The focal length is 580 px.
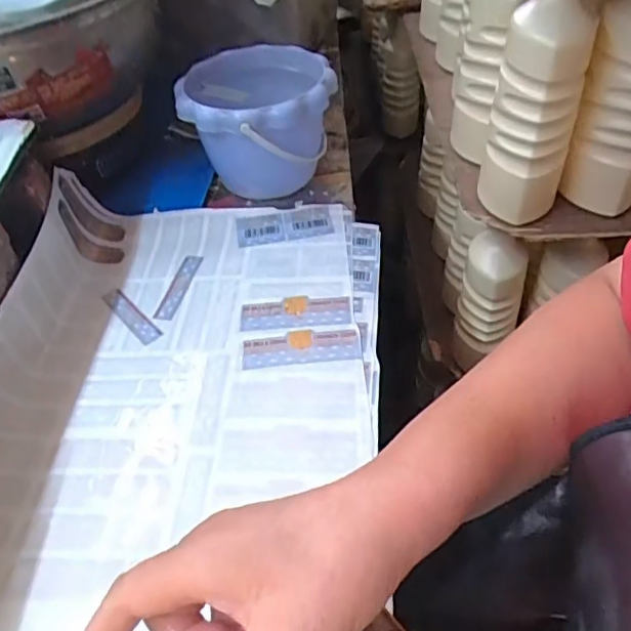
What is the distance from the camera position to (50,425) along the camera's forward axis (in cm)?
44.4

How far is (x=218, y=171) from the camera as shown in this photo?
62.1 centimetres

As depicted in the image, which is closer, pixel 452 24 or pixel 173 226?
pixel 173 226

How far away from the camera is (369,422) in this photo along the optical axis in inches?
16.47

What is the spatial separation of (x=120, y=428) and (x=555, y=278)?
19.56 inches

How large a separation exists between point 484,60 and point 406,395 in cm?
87.6

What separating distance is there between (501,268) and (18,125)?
0.494 meters

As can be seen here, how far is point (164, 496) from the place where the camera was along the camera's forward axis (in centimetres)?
39.3

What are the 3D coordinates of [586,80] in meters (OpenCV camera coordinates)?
(0.233, -0.202, 0.503)

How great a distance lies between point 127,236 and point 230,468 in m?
0.297

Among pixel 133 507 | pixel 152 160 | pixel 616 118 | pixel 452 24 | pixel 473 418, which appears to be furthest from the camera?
pixel 452 24

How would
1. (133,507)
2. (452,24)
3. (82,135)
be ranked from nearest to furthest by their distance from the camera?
(133,507) < (82,135) < (452,24)

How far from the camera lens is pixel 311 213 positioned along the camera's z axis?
0.603m

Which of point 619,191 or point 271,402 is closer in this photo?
point 271,402

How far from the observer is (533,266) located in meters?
0.816

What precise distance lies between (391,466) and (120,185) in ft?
1.708

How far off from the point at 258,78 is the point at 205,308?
0.283 meters

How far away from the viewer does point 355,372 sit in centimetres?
45.7

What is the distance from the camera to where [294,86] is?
2.086 feet

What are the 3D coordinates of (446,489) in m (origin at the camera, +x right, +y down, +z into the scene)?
(0.053, 0.071, 0.239)

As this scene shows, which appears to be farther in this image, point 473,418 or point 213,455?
point 213,455

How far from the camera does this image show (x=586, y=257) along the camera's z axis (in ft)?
2.174

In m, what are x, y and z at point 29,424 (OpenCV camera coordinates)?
(-0.218, 0.083, 0.446)
